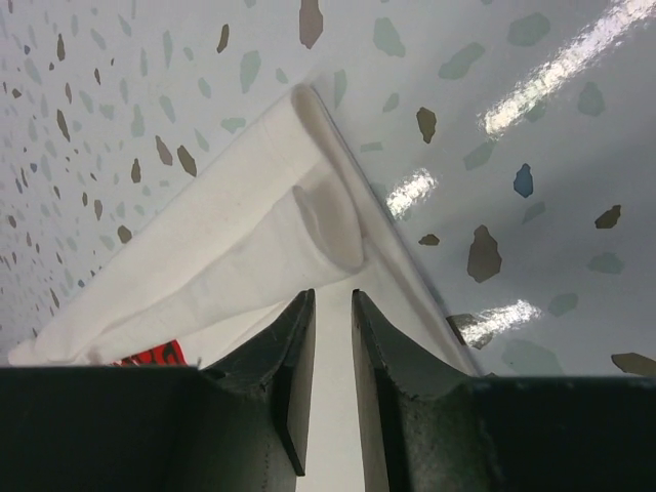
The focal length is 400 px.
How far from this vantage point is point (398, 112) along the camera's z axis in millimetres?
156

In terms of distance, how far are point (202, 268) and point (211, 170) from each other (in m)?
0.062

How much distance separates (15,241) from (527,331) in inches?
21.83

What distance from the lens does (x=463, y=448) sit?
0.102 feet

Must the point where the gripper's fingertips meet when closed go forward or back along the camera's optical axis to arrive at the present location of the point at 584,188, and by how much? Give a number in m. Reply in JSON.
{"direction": "back", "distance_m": 0.022}

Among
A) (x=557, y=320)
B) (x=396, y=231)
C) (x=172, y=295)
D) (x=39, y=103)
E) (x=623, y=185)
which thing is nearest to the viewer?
(x=623, y=185)

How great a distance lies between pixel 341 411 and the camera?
22.7 centimetres

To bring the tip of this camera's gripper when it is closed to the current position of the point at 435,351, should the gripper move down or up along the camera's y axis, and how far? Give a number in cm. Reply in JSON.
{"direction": "down", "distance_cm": 2.6}

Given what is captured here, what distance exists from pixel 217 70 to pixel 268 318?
13.9 centimetres

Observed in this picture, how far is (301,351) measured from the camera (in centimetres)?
9.1

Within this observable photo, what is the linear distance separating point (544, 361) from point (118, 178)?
292 millimetres

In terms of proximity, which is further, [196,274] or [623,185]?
[196,274]

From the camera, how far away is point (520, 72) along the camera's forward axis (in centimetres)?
12.8

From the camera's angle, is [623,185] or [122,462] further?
[623,185]

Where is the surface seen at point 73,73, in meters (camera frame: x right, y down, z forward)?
(-0.188, -0.128, 0.284)

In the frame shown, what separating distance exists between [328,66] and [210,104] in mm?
79

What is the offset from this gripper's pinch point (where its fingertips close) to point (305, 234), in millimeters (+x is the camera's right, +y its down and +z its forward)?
(-13, -26, 37)

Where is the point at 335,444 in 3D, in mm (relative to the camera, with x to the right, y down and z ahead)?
(0, 114, 239)

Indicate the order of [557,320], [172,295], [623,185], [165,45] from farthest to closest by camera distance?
[172,295] → [165,45] → [557,320] → [623,185]

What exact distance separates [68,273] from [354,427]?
344 mm

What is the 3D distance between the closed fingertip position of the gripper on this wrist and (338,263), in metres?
0.037

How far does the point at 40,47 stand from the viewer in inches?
11.82

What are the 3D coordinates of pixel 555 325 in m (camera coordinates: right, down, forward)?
(0.080, 0.027, 0.146)

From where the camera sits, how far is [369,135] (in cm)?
16.6

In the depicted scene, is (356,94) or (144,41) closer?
(356,94)

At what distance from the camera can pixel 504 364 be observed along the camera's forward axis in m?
0.162

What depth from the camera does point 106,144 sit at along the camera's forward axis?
0.287m
